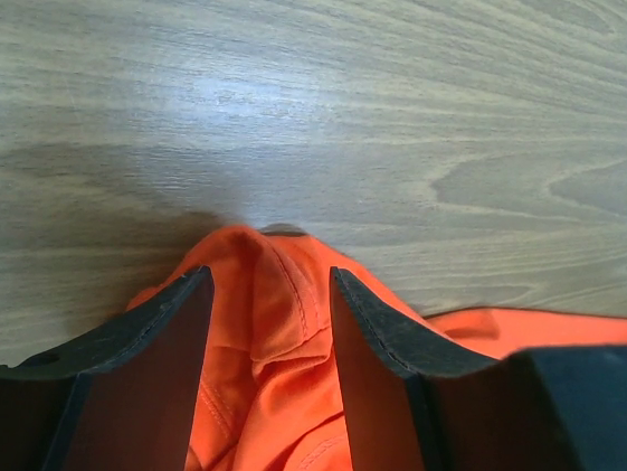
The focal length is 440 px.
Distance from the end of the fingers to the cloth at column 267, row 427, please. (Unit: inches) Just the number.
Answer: 3.0
